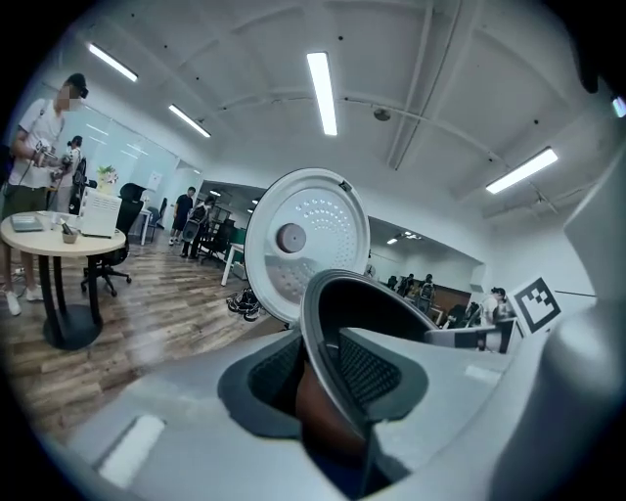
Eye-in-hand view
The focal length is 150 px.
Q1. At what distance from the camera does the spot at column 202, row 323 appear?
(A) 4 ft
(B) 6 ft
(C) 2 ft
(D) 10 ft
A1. A

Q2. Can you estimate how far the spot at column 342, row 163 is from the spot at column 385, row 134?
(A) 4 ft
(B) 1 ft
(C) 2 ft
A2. A

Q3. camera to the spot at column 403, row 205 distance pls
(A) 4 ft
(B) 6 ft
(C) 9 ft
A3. C

